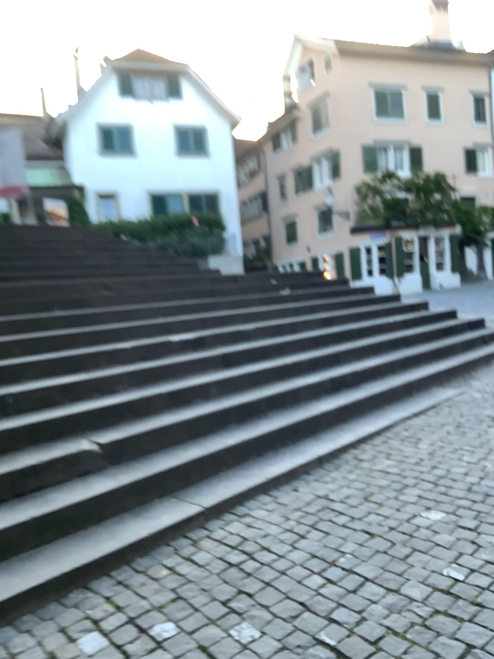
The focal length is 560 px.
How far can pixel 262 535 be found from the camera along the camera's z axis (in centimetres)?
272

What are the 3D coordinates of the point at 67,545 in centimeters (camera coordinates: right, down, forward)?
(-83, 103, 256)

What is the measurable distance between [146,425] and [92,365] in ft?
2.93

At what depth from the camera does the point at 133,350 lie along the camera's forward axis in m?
4.76

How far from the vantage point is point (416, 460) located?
3.57 metres

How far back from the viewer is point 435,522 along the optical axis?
2727mm

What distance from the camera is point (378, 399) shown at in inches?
194

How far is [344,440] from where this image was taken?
156 inches

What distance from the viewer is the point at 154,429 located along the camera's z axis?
3.65 meters

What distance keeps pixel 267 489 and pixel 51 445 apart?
1.28m

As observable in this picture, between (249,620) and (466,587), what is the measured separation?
34.2 inches

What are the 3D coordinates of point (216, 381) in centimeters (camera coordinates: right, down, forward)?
(-24, 48, 451)

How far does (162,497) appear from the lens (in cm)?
309

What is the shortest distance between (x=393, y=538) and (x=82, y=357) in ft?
8.88

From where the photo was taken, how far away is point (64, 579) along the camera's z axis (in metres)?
2.35

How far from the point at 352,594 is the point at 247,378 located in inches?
104

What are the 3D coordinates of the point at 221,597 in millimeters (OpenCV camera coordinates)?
(-99, 1108, 2240)

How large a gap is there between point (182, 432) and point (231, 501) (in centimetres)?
78
